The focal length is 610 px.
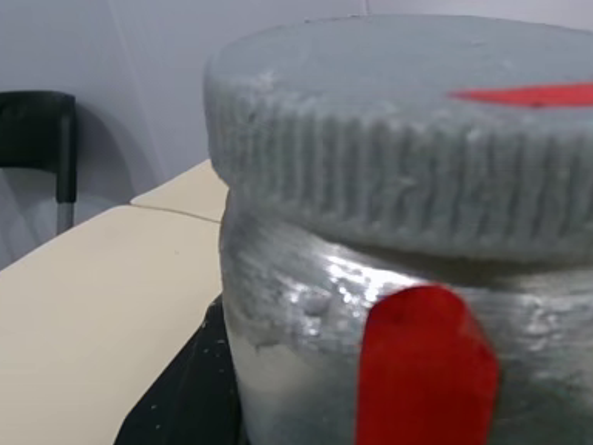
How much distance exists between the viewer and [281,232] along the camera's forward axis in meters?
0.057

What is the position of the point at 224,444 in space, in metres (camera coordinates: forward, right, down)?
(0.059, -0.007, 0.022)

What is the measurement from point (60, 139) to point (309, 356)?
920 millimetres

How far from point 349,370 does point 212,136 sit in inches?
1.02

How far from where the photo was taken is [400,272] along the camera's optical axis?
54 mm

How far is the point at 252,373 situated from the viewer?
59 millimetres

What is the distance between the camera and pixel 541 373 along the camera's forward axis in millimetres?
52

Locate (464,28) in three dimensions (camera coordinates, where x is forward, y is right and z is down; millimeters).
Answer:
(75, 21, -24)

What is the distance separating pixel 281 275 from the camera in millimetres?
57

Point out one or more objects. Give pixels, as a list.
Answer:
- lid (482,129)
- jar (456,385)

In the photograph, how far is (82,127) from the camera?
1036 mm

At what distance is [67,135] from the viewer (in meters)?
0.905

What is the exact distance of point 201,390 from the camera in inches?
2.59
